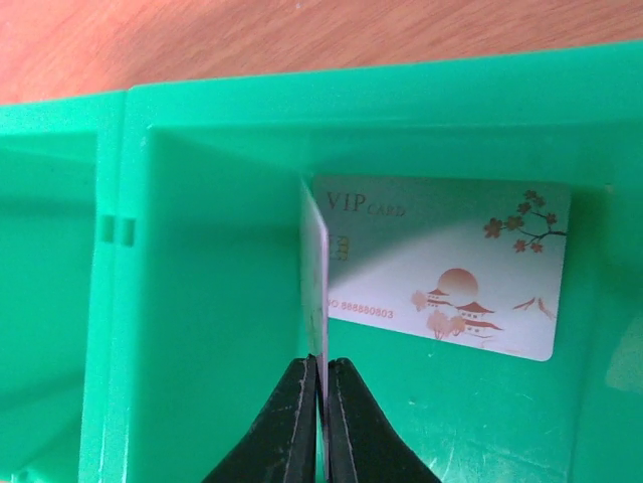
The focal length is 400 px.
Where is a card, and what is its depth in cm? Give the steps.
Location: (449, 261)
Edges: (428, 337), (443, 179)
Size in the image = sqrt((443 - 428)^2 + (337 - 179)^2) = 159 px
Real size ≈ 5.3 cm
Depth = focal length * real size / size in the image = 400 * 5.3 / 159 = 13.3 cm
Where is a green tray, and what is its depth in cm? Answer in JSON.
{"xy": [148, 195], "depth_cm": 9.1}
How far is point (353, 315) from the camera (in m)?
0.14
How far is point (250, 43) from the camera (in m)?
0.17
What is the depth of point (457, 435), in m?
0.13
